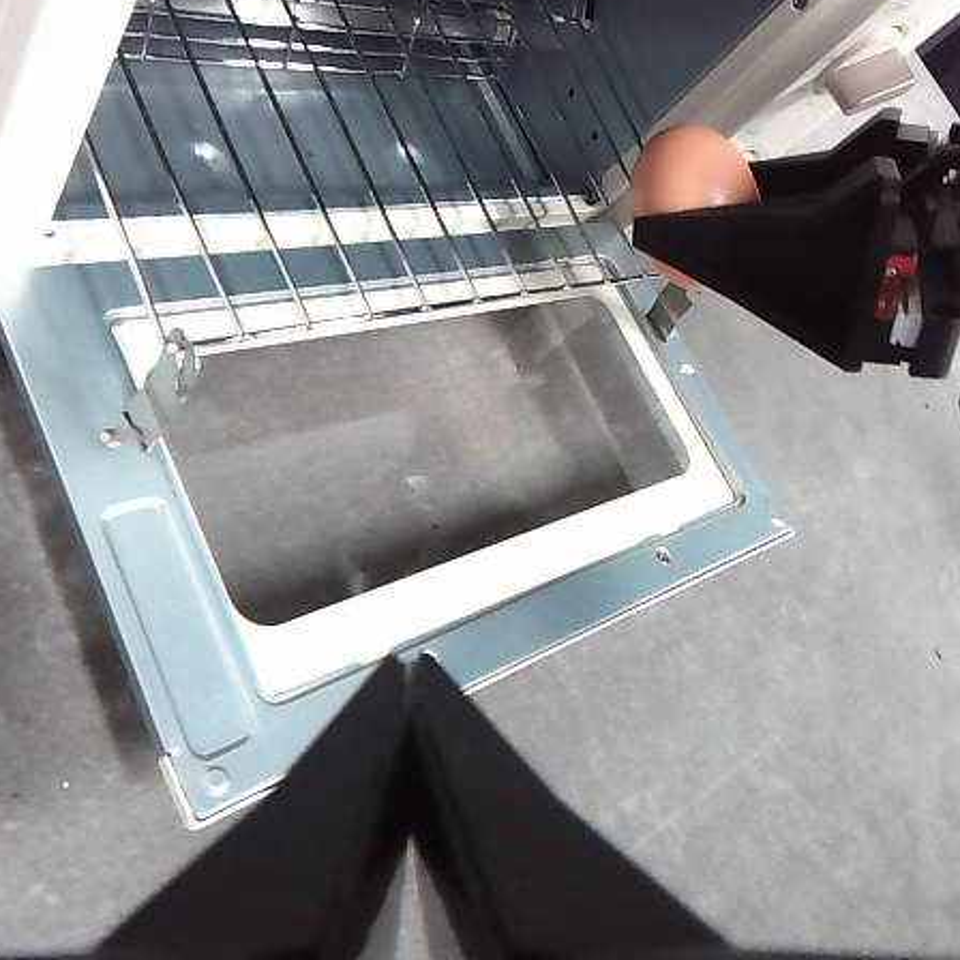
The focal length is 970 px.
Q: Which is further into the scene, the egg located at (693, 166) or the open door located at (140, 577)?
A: The egg.
